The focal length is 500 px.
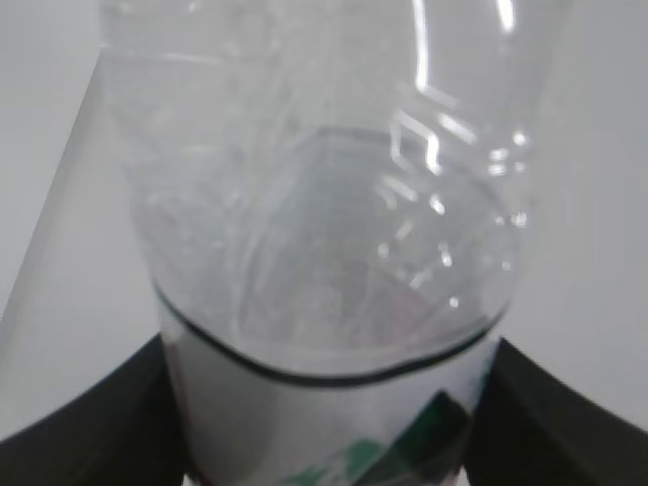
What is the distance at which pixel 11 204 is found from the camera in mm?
412

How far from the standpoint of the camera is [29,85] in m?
0.412

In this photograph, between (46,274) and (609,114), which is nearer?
(609,114)

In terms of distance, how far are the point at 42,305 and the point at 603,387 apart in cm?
39.5

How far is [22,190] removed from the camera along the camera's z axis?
41.8 cm

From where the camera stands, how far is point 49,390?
37.8cm

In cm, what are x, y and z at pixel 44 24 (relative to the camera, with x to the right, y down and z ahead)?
(-23.6, -16.8, 41.8)

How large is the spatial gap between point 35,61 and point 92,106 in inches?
2.11

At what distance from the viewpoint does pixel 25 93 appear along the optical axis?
0.408m

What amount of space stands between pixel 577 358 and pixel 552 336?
17 mm

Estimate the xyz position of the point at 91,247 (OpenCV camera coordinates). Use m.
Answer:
(-0.190, 0.018, 0.405)

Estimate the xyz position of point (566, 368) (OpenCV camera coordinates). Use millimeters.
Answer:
(133, 79, 278)

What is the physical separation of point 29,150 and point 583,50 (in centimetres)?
42.6

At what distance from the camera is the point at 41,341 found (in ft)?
1.273

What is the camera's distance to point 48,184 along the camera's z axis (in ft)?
1.425

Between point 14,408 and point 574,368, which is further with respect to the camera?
point 14,408

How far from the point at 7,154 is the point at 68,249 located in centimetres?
8.9

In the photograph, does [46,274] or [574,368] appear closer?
[574,368]

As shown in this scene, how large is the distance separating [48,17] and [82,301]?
24.0cm

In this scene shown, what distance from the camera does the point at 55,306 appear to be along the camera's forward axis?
394mm

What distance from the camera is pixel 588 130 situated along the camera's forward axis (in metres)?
0.305
